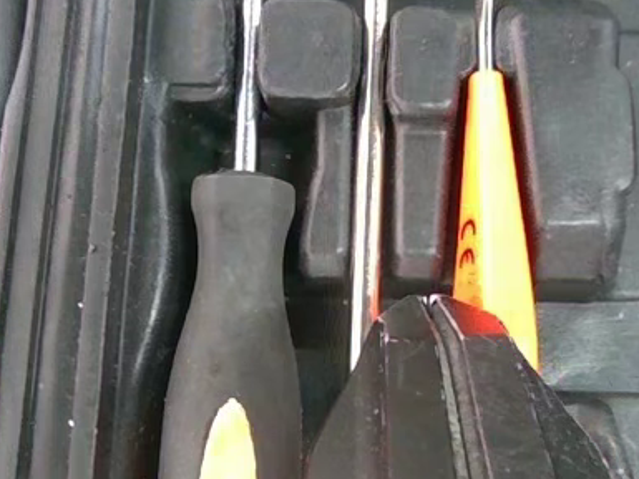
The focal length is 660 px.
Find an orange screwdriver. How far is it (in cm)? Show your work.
Pixel: (495, 193)
Edge pixels: (453, 175), (523, 172)
Span in the image = √((523 - 453)² + (175 - 172)²) = 70 px
Physical span ≈ 1.2 cm
Depth = focal length · physical span / span in the image = 660 · 1.2 / 70 = 11.3 cm
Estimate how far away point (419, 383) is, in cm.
7.1
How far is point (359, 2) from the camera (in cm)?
12.5
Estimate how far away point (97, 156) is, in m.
0.103
